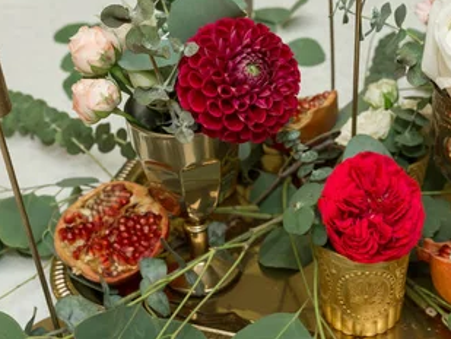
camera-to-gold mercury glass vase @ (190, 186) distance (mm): 957
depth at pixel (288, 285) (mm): 985
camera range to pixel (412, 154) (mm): 1025
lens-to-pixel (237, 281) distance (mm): 992
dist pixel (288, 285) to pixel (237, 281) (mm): 42
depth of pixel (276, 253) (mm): 991
